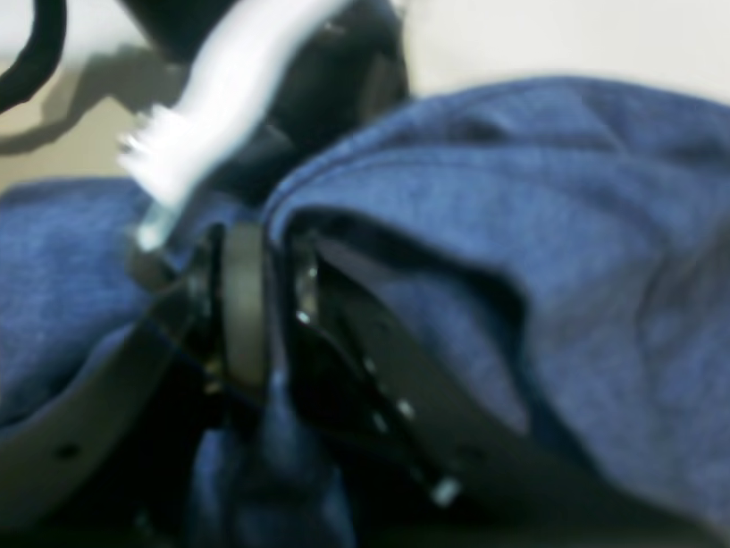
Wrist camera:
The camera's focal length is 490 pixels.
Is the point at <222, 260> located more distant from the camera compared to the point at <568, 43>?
No
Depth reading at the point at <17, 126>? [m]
Around 0.176 m
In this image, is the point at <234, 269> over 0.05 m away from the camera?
Yes
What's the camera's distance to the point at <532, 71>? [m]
Around 0.190 m
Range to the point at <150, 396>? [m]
Around 0.063 m
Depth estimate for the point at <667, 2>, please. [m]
Around 0.198 m
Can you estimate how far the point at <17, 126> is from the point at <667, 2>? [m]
Around 0.252 m
